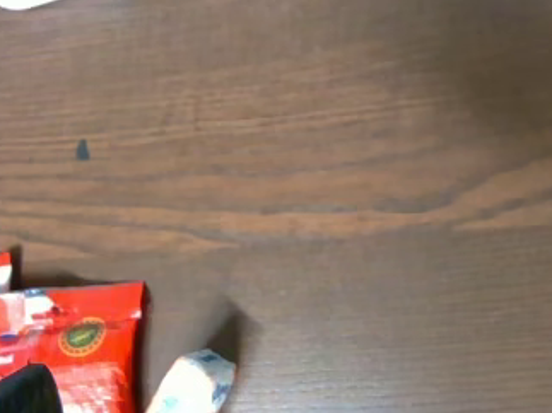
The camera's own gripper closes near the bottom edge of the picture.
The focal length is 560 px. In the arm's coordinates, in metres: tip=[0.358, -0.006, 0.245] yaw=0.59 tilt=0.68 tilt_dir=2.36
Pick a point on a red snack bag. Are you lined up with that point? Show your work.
Red snack bag: pixel (58, 326)
Spot straight below the gripper: (391, 357)
Offset right in the image ≈ -0.211 m
Offset up in the image ≈ 0.016 m
Image right, in the arm's axes = (cos(yaw), sin(yaw)) = (cos(0.59), sin(0.59)) = (0.831, 0.556)
Image up, in the arm's axes = (-sin(yaw), cos(yaw)) = (-0.556, 0.831)
Move = offset right × image right + offset up × image up = -0.211 × (0.831, 0.556) + 0.016 × (-0.556, 0.831) = (-0.184, -0.104) m
Goal = tip + move = (0.358, -0.006) + (-0.184, -0.104) = (0.174, -0.110) m
Length of the move = √((-0.184)² + (-0.104)²) = 0.211 m
Lined up (within 0.02 m)? 0.211 ≥ 0.02, so no
